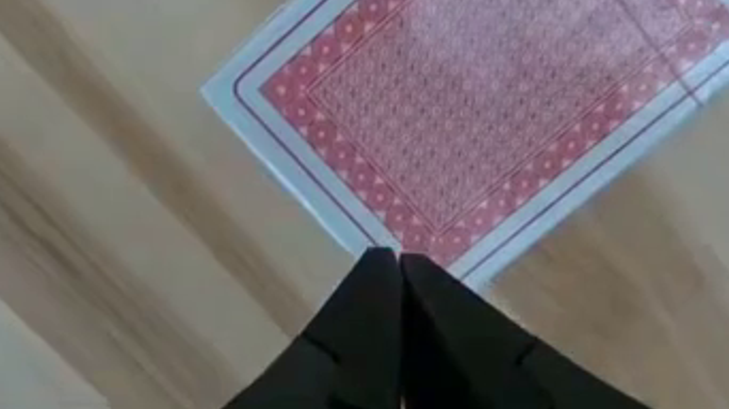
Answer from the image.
How much farther from the viewer is point (84, 94) than point (267, 378)? Use a full sentence.

The depth of point (84, 94) exceeds that of point (267, 378) by 7.3 cm.

Find the depth of point (725, 103). Use a full sentence.

The depth of point (725, 103) is 14.9 cm.

More than 40 cm between the camera and point (681, 180)? Answer yes or no.

No.

